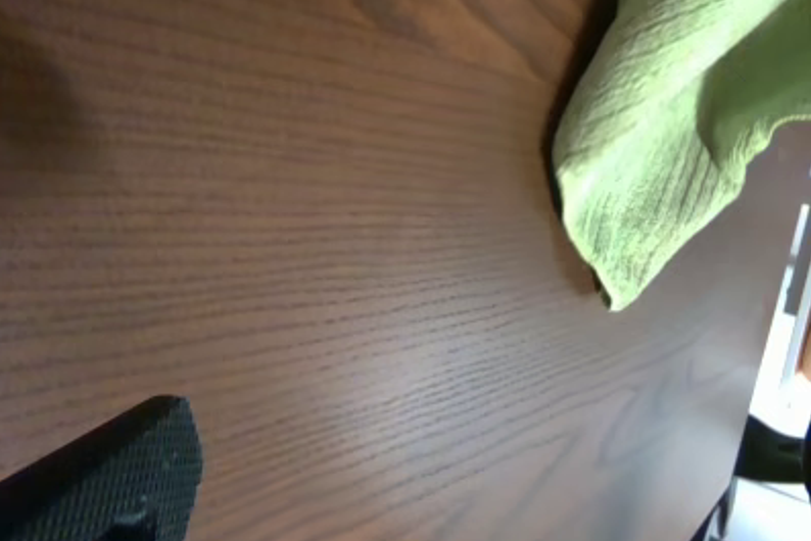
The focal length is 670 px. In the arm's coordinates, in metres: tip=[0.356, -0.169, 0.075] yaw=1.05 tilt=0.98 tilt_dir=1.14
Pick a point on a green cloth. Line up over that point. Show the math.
Green cloth: at (803, 25)
Going straight down, the gripper lands at: (147, 260)
Gap right in the image ≈ 0.329 m
Gap up in the image ≈ 0.019 m
Image right, in the arm's axes = (cos(yaw), sin(yaw)) = (cos(1.05), sin(1.05)) = (0.498, 0.867)
Image up, in the arm's axes = (-sin(yaw), cos(yaw)) = (-0.867, 0.498)
Move = gap right × image right + gap up × image up = 0.329 × (0.498, 0.867) + 0.019 × (-0.867, 0.498) = (0.147, 0.295) m
Target = tip + move = (0.356, -0.169) + (0.147, 0.295) = (0.503, 0.126) m
Distance to move = √(0.147² + 0.295²) = 0.330 m
Lined up already (within 0.02 m)? 0.330 ≥ 0.02, so no
